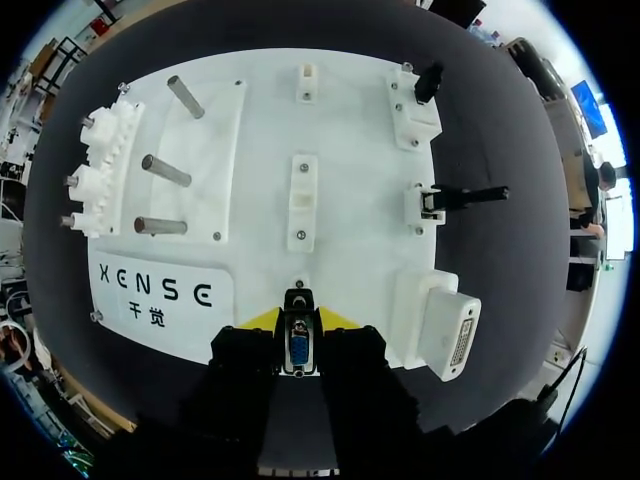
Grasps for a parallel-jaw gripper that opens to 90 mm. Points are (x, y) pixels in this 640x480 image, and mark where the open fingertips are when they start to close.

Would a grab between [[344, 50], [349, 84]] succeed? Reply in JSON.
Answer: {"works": false, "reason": "misses"}

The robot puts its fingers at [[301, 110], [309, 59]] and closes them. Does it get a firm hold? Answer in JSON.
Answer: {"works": true}

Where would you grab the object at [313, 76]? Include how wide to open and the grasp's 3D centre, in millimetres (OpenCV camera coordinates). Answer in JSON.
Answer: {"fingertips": [[283, 79], [333, 86]], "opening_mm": 36, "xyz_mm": [0, -108, 124]}

